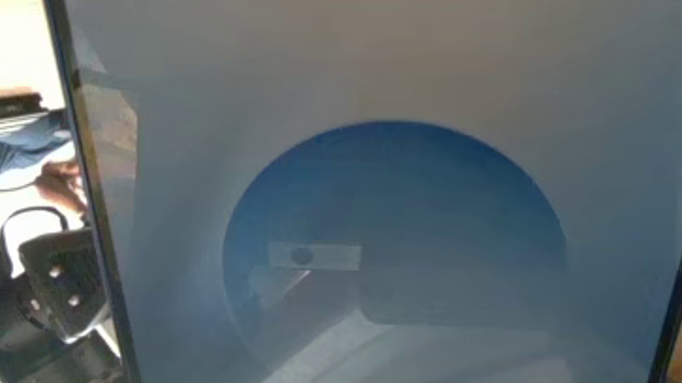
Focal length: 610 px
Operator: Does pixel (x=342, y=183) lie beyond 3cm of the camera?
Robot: yes
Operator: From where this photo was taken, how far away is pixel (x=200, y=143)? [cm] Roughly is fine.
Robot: 7cm
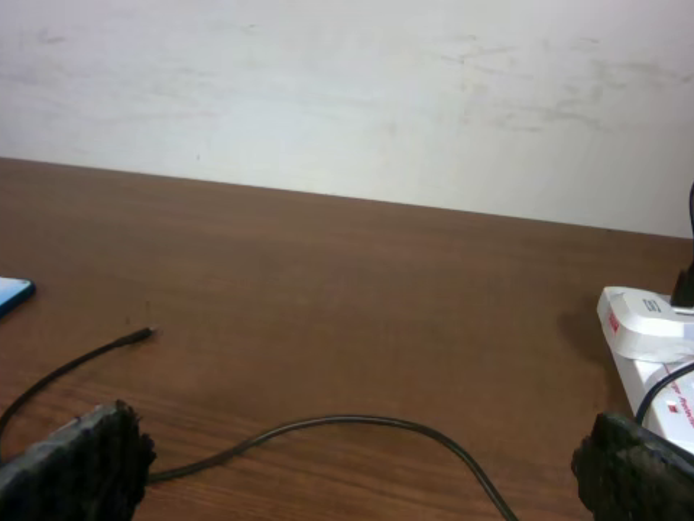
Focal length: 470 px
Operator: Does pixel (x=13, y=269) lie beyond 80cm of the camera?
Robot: no
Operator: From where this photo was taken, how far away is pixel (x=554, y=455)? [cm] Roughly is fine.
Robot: 29cm
